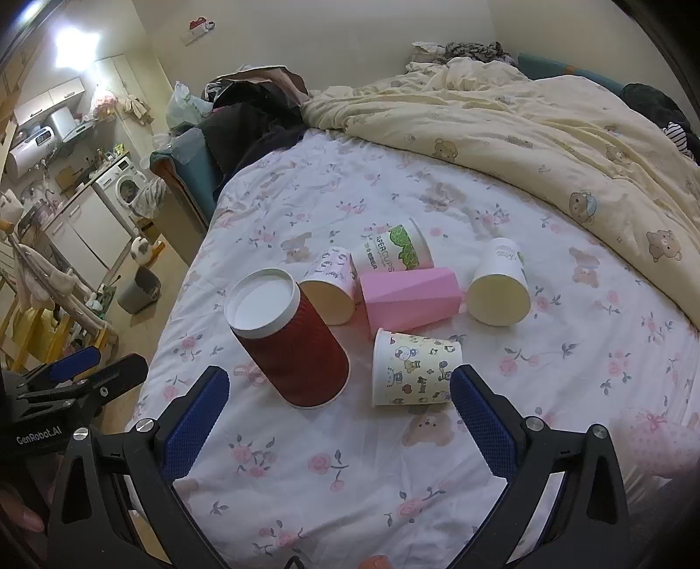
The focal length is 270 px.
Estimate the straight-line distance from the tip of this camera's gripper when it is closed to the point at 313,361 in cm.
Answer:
8.7

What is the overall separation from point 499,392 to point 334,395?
160 millimetres

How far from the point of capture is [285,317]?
177mm

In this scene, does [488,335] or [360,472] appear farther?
[488,335]

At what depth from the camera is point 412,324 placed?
25.7cm

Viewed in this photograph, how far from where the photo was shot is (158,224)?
83.3 centimetres

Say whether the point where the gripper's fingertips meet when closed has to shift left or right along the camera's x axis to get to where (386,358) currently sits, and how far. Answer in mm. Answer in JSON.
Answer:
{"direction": "right", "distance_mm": 34}

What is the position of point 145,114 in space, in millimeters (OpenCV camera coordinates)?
(-2117, -1937, 1879)

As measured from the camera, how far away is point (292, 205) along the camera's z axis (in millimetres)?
496

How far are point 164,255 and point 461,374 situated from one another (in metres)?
2.034

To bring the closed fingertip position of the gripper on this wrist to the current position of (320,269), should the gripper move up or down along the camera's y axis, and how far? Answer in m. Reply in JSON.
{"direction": "up", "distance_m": 0.059}

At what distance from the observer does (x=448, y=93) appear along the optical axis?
60.3cm

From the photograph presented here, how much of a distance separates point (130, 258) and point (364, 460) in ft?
8.485

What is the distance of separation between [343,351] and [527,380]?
0.614 feet

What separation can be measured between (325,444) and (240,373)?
133 millimetres

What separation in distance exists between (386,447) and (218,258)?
39.8 centimetres

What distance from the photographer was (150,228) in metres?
0.904

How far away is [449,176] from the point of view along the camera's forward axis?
0.432 meters

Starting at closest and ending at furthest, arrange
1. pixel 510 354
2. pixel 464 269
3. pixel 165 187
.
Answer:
pixel 510 354
pixel 464 269
pixel 165 187

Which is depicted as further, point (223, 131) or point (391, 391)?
point (223, 131)

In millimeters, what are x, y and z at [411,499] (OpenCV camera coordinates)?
(57, 165, 160)

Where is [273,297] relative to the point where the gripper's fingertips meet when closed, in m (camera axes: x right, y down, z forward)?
(-0.049, -0.032, 0.061)

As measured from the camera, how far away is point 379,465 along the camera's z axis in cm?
19.4

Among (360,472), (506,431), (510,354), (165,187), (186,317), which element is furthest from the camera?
(165,187)

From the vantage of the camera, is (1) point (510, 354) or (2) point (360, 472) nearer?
(2) point (360, 472)

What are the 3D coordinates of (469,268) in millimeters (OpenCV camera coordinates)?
(164, -29, 311)

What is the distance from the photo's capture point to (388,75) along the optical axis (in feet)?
3.731
